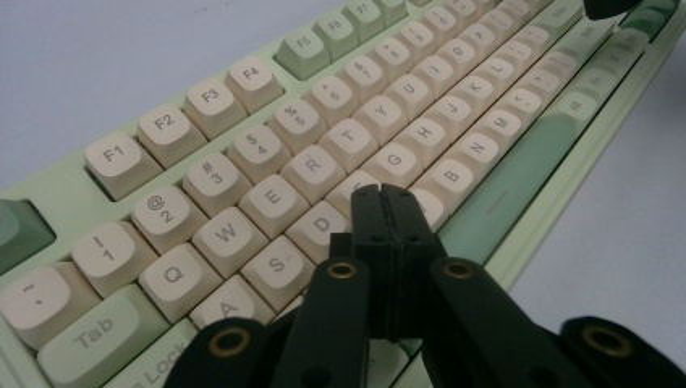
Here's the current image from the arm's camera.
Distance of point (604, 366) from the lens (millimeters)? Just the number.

51

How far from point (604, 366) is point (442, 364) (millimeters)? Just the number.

26

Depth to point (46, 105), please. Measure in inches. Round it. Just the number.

7

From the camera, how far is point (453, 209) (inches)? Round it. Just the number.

5

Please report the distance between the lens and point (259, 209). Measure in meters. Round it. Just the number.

0.12

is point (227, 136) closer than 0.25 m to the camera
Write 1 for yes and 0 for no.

1

